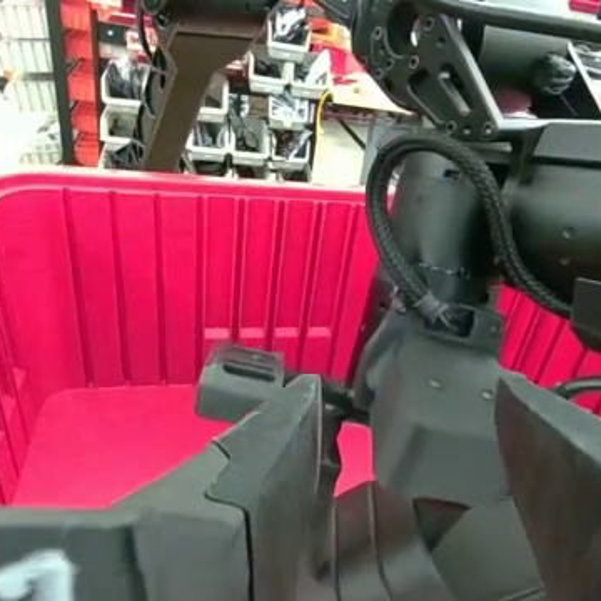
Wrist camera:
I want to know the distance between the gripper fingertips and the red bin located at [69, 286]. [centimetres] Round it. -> 39
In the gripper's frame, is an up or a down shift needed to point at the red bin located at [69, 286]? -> down
